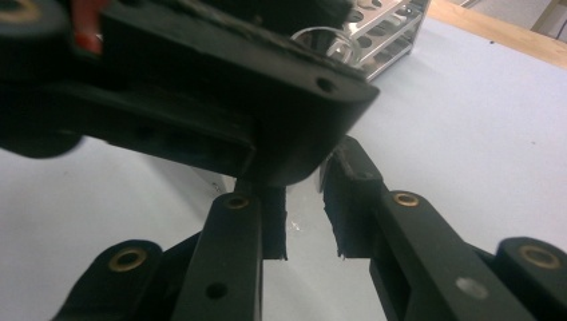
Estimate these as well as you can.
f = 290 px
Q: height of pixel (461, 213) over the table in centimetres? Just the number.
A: 0.0
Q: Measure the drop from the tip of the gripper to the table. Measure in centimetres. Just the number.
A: 8.1
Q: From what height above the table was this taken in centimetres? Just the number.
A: 17.6
